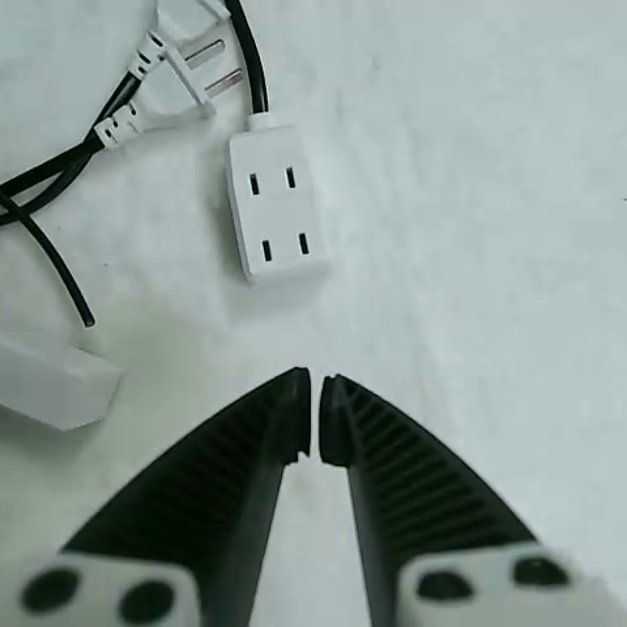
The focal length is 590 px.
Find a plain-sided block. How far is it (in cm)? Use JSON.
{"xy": [22, 372], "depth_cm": 18.7}
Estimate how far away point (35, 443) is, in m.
0.205
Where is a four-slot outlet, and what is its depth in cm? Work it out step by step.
Location: (273, 201)
Opposite edges: (231, 203), (312, 185)
Apparent span = √((312 − 231)² + (203 − 185)²) = 83 px
True span ≈ 2.7 cm
Depth = focal length × true span / apparent span = 590 × 2.7 / 83 = 19.2 cm
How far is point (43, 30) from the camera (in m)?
0.210
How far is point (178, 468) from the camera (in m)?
0.101
